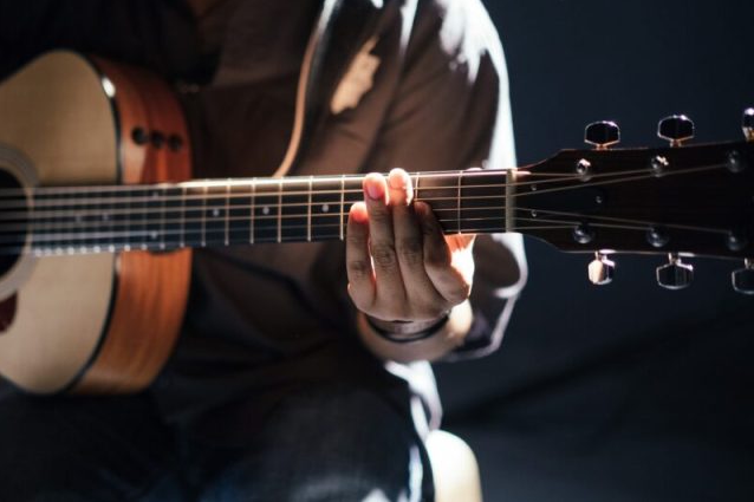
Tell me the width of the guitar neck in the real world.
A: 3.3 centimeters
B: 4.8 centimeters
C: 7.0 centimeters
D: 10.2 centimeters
B

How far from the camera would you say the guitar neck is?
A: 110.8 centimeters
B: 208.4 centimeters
A

